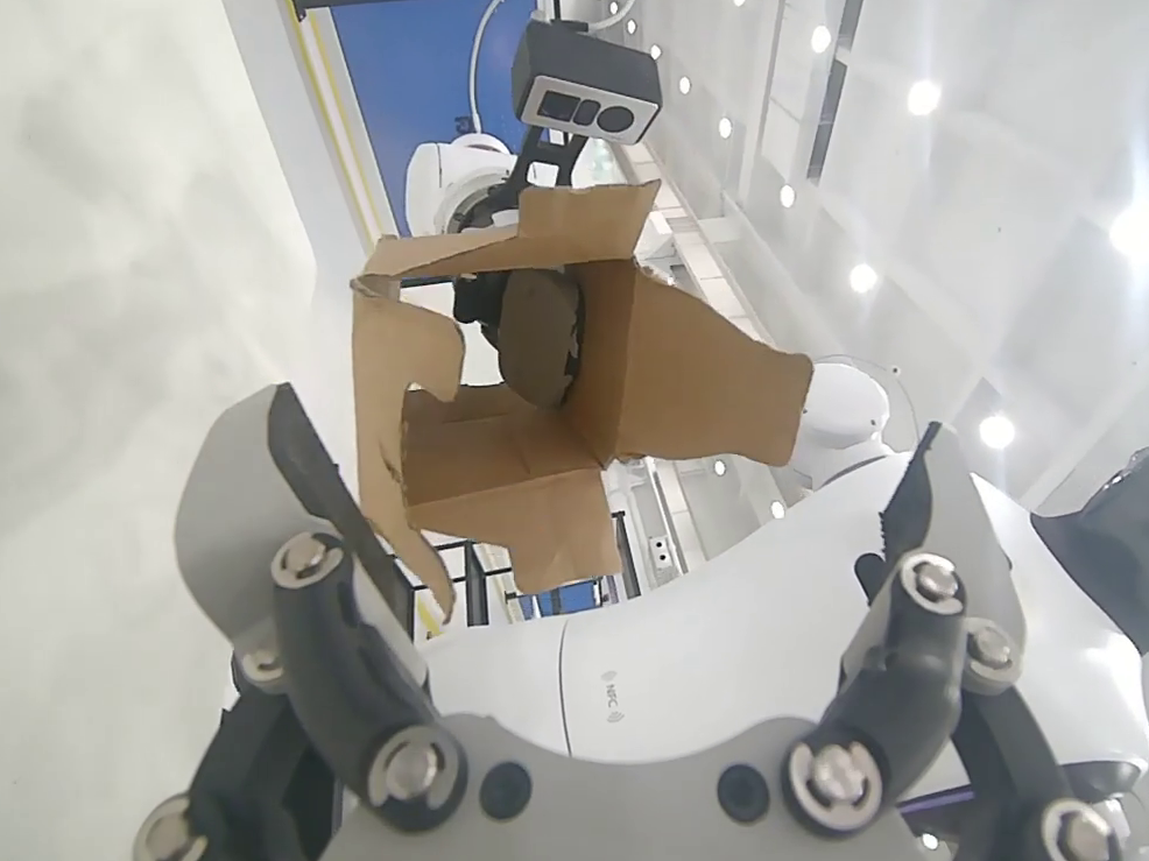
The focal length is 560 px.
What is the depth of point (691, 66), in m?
6.722
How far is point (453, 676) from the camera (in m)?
0.483
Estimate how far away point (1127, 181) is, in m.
3.341
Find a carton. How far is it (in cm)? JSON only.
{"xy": [458, 459], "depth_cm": 19.9}
